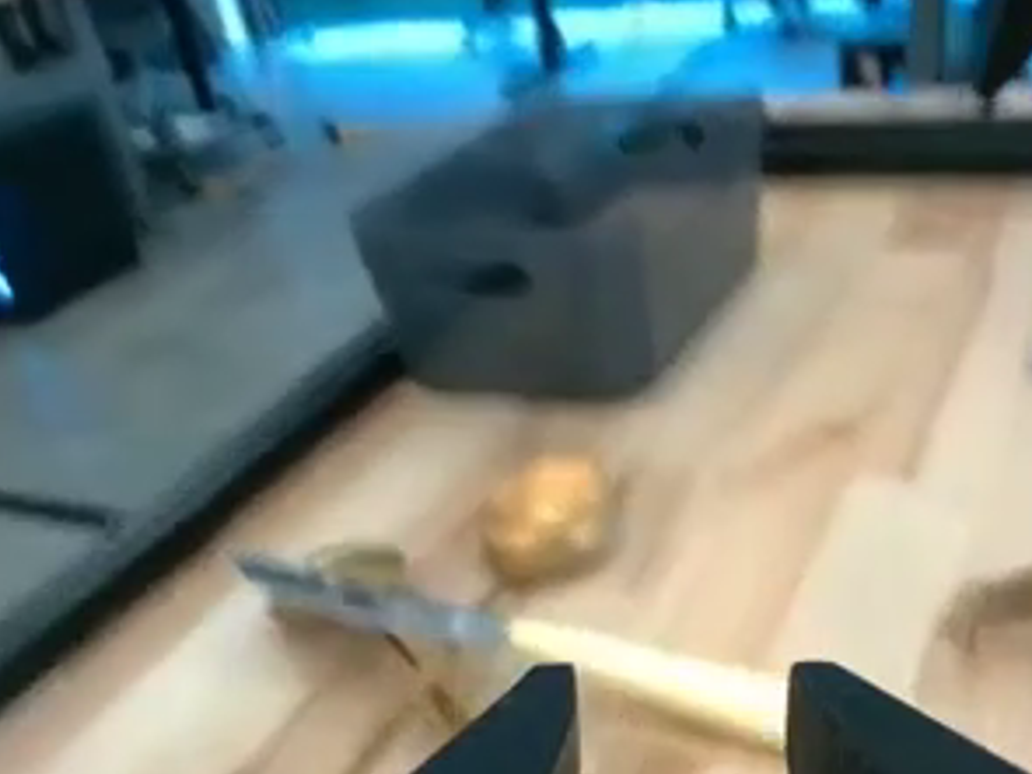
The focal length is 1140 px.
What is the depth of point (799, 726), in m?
0.10
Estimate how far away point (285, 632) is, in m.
0.39
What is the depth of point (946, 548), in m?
0.37
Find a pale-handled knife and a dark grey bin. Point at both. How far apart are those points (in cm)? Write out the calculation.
Pale-handled knife: at (725, 698), depth ≈ 31.8 cm
Dark grey bin: at (561, 246), depth ≈ 47.1 cm
Difference across the image ≈ 17.0 cm
Depth difference = 47.1 - 31.8 = 15.3 cm
Straight-line distance = sqrt(difference across the image^2 + depth difference^2) = sqrt(17.0^2 + 15.3^2) = 22.9 cm
